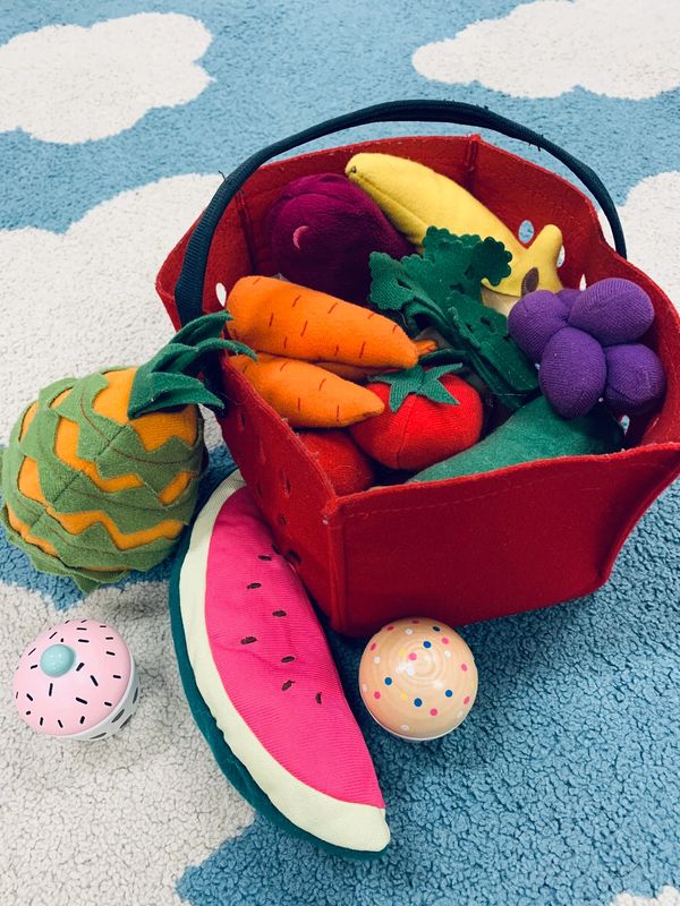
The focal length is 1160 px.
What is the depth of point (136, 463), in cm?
63.6
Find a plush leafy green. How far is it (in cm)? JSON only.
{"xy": [457, 306], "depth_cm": 67.8}
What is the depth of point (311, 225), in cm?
66.1
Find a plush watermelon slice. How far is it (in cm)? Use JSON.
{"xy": [269, 680], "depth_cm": 63.0}
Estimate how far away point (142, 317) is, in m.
0.867
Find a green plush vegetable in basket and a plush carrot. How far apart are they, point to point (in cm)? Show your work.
Green plush vegetable in basket: at (533, 442), depth ≈ 64.2 cm
Plush carrot: at (315, 326), depth ≈ 65.2 cm
Gap in the image plane ≈ 13.8 cm
Depth gap = 65.2 - 64.2 = 1.0 cm
Distance = √(gap in the image plane² + depth gap²) = √(13.8² + 1.0²) = 13.8 cm
